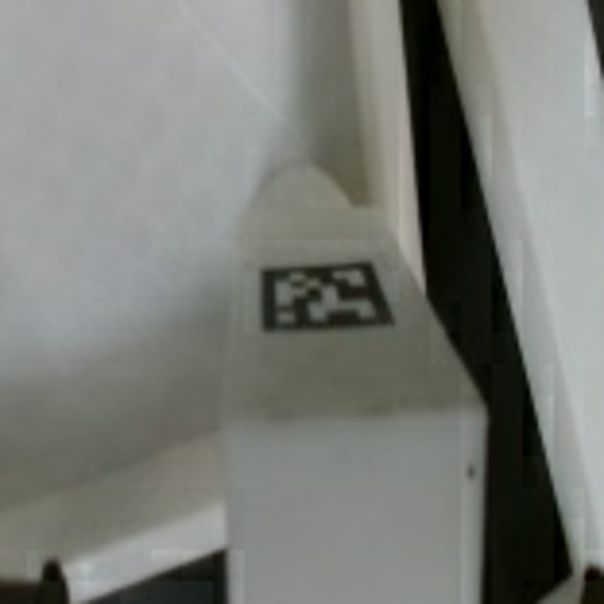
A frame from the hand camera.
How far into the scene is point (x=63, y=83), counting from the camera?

14.8 cm

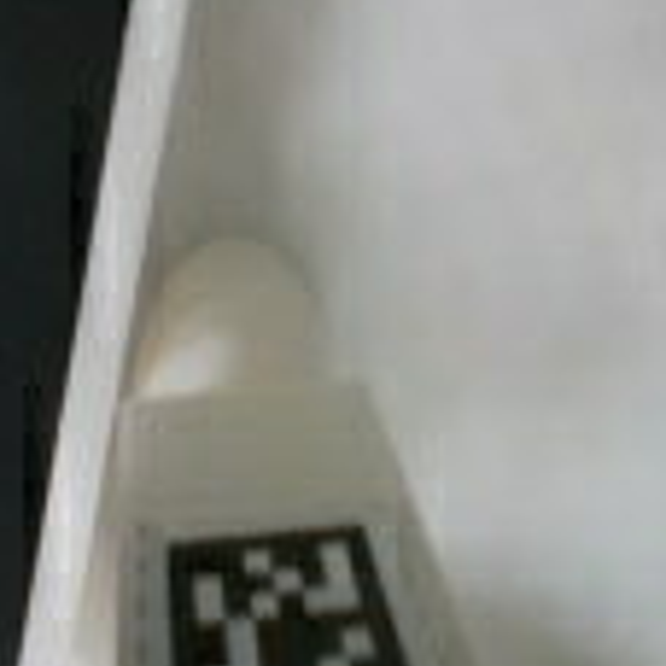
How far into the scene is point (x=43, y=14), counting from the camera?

13.7 cm

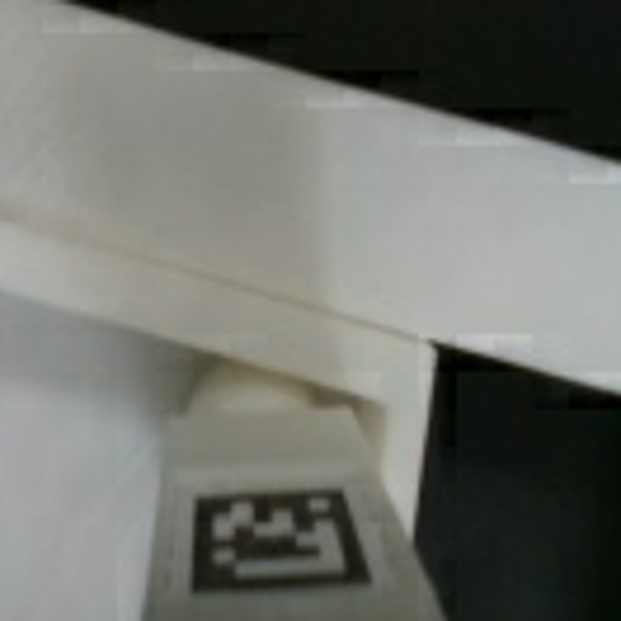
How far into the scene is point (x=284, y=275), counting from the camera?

12.1 cm

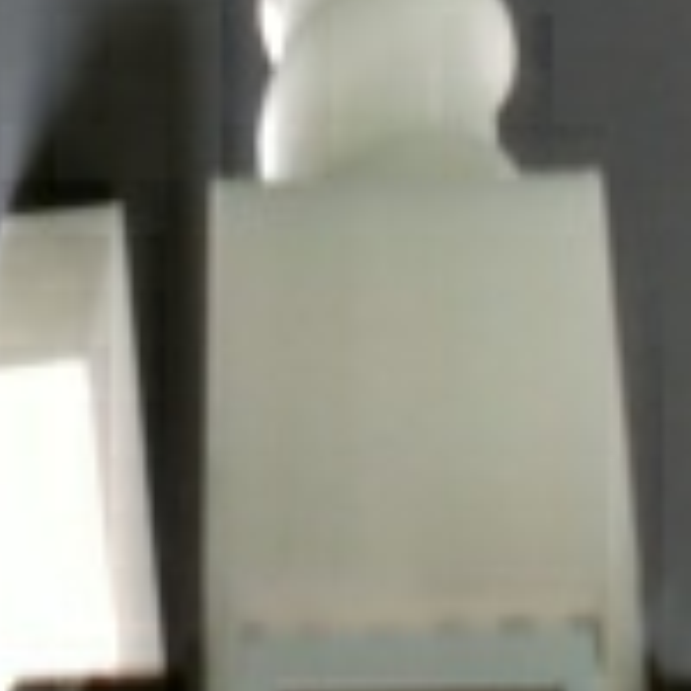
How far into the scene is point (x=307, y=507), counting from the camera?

7.4 cm

